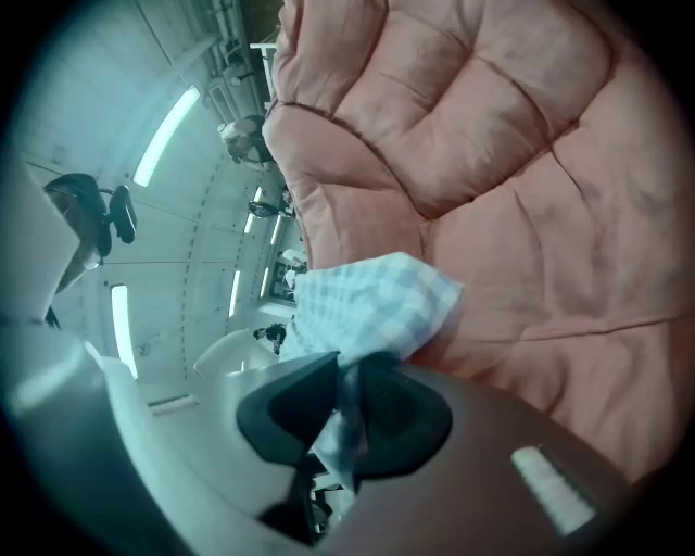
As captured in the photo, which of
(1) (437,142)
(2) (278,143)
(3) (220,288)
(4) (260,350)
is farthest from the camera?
(3) (220,288)

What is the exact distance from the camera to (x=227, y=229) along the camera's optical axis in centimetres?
328.8

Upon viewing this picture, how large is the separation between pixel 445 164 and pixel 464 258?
13.5 centimetres

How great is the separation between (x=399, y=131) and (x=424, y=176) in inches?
3.30

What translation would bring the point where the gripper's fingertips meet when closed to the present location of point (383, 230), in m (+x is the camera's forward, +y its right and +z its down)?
(0.127, 0.055, -0.114)

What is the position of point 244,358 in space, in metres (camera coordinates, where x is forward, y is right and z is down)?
(0.539, -0.421, 0.344)

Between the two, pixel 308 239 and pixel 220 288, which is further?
pixel 220 288

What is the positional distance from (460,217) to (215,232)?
4.134 meters

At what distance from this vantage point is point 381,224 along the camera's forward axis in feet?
0.778

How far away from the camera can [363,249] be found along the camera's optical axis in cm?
22.2

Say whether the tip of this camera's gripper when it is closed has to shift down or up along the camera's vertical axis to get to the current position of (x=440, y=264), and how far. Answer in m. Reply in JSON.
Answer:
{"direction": "up", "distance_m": 0.064}

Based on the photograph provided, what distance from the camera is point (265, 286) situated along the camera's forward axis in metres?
4.982

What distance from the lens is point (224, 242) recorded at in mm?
3286

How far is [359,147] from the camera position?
26.0cm

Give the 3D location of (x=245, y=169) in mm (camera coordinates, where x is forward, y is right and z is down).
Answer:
(3129, -2505, -2446)

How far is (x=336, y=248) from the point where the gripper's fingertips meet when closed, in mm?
156

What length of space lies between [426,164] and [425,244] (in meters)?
0.123

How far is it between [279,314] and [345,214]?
5.302m

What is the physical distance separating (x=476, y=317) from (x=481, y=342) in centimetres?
2.9

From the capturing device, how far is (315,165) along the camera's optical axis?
0.279 meters

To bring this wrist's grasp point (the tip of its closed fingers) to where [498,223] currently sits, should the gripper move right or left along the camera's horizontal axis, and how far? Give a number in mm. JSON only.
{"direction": "right", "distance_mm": 182}

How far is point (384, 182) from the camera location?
26.4 cm

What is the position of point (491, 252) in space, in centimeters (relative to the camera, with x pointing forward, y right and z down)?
(15.4, 16.1, -2.3)

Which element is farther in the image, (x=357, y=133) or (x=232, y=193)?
(x=232, y=193)

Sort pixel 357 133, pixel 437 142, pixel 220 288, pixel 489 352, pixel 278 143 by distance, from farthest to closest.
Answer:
pixel 220 288 → pixel 278 143 → pixel 357 133 → pixel 437 142 → pixel 489 352

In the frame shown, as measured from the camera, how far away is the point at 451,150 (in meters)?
0.172

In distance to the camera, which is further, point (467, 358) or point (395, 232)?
point (395, 232)
